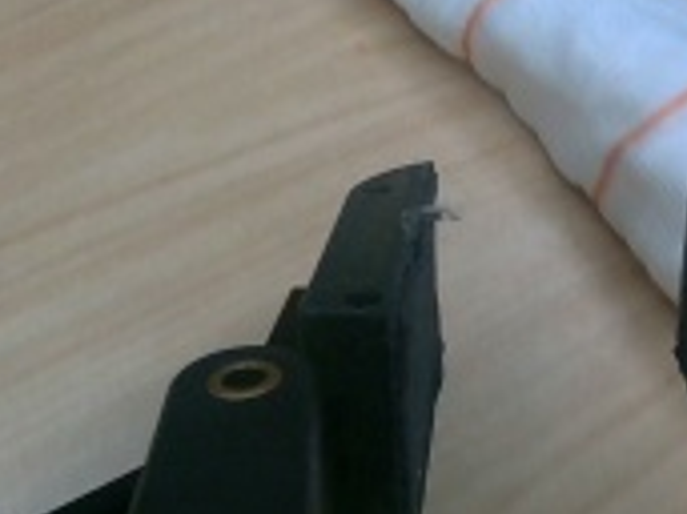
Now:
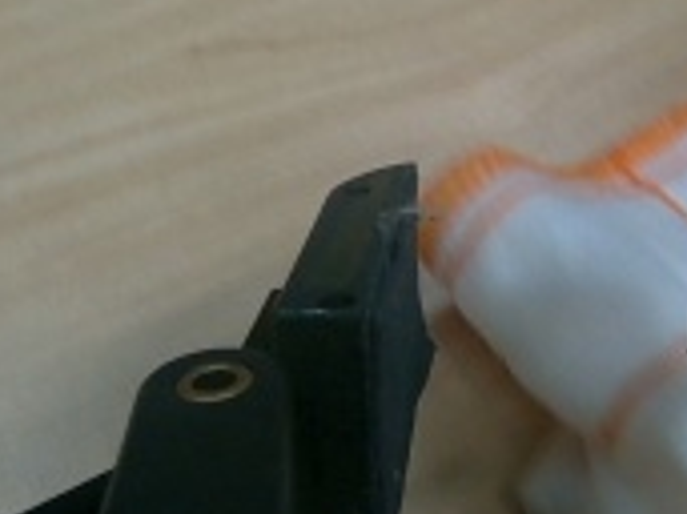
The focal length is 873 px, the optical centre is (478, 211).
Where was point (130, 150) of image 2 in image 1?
[315, 139]
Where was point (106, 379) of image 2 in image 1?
hidden
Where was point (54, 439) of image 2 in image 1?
hidden
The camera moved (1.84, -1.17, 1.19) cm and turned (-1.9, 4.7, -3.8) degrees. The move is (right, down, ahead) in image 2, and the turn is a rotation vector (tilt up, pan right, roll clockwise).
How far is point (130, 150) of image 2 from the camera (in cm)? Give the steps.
In image 1: (315, 139)
Lens distortion: small
With the camera's turn undone = (315, 139) rotated by (1.9, -4.7, 3.8) degrees = (245, 95)
Disparity in x = 245 - 130 = 115 px
Pixels from centre = 245 - 478 = -233 px
Depth = (focal length * move right - pixels from centre * move ahead) / disparity = (873 * 1.84 - (-233) * 1.19) / 115 = (1606.32 - (-277.27)) / 115 = 1883.59 / 115 = 16.4 cm
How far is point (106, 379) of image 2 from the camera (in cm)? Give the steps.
In image 1: hidden, so can't triangulate
Depth ~ 14.0 cm
